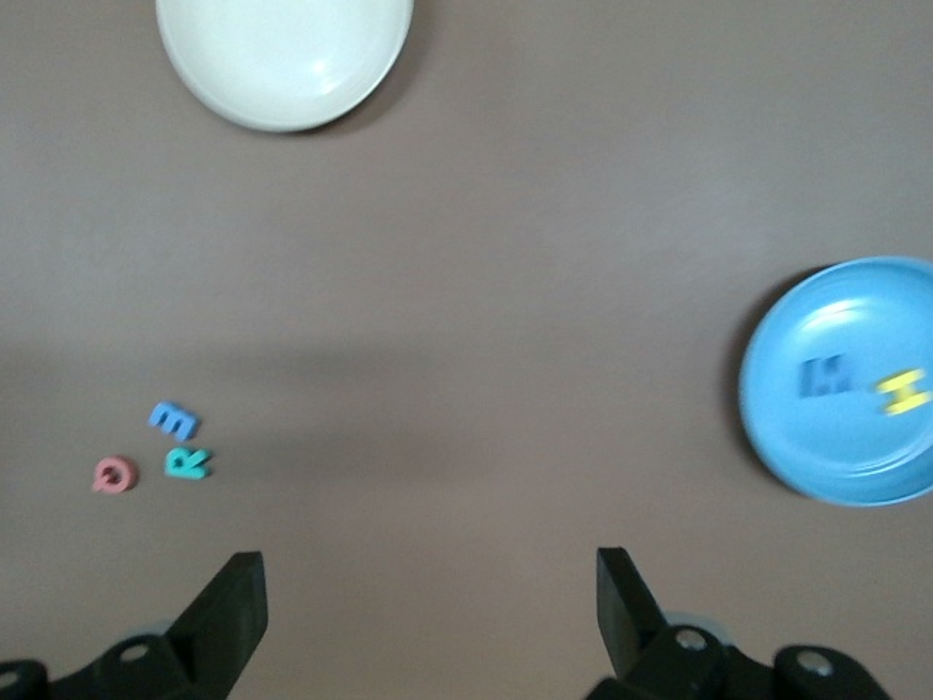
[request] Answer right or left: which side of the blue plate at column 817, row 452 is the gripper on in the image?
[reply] Left.
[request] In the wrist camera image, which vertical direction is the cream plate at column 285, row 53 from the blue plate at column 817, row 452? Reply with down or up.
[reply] Up.
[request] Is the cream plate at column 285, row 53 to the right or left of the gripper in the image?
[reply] Left.
